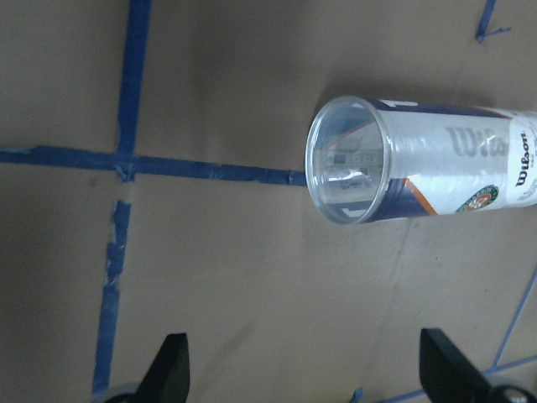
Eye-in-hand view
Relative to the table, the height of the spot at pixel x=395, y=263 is 0.0 in.
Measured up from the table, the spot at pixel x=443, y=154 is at 2.8 in.
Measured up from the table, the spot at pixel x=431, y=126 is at 2.5 in.
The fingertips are 4.3 in off the table.
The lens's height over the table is 8.5 in.
